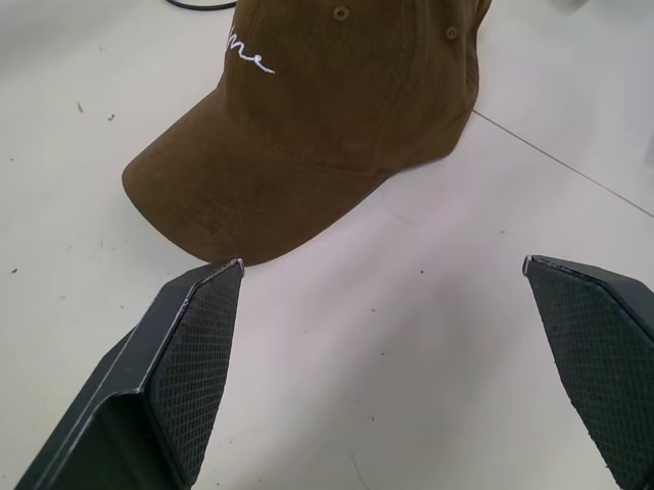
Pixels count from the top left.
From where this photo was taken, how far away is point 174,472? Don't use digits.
Six centimetres.
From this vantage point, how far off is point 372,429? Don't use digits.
Eighteen centimetres.
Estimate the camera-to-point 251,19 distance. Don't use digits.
Twenty-one centimetres.
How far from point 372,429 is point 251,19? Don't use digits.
Twenty-one centimetres.
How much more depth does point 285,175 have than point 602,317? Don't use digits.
Sixteen centimetres.
